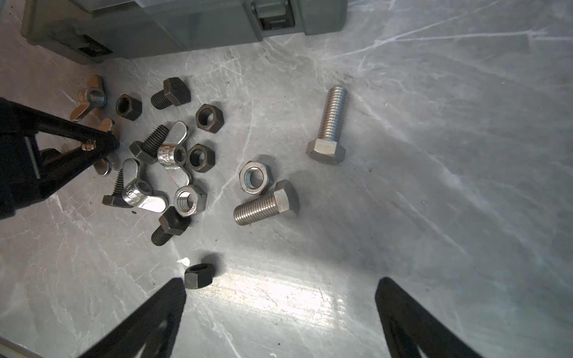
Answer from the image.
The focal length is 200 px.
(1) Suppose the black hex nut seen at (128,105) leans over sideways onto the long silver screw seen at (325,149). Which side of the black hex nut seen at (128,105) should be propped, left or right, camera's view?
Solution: right
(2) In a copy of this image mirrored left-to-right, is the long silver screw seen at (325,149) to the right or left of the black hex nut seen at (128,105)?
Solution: left
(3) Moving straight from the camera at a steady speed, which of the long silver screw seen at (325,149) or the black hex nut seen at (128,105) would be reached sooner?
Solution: the long silver screw
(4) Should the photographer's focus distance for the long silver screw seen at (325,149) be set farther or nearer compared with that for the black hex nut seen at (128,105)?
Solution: nearer
